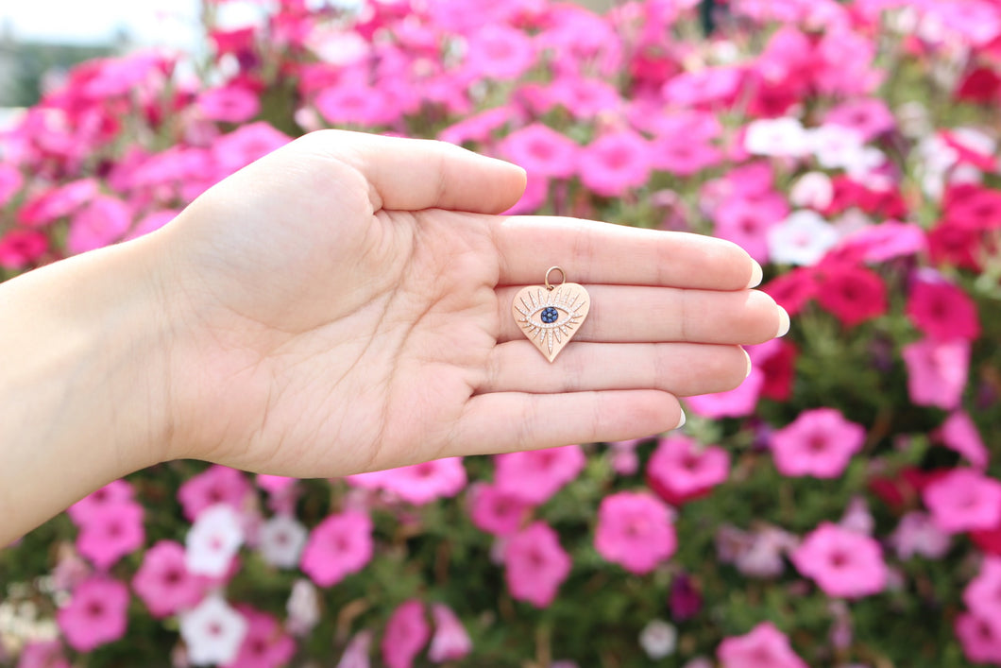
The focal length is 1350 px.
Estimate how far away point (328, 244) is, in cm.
34.3
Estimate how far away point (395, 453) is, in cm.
35.4
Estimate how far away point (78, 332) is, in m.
0.340
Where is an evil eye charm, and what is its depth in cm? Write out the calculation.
Pixel: (551, 314)
Opposite edges: (533, 343), (569, 283)
Size in the image = √((569 − 533)² + (343 − 283)²) = 70 px
Real size ≈ 1.9 cm
Depth = focal length × real size ÷ size in the image = 1350 × 1.9 ÷ 70 = 36.6 cm
